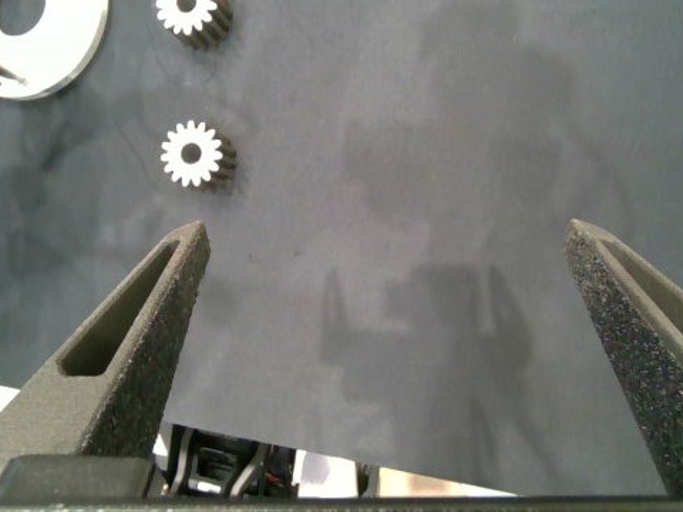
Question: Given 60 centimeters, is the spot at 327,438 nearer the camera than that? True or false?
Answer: True.

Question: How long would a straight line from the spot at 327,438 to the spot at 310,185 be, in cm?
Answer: 16.7 centimeters.

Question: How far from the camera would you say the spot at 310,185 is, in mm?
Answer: 305 millimeters.

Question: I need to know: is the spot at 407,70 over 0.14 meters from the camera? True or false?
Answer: True.

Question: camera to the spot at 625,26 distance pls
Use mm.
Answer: 273 millimeters.

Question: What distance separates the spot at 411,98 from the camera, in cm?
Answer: 29.4 centimeters.

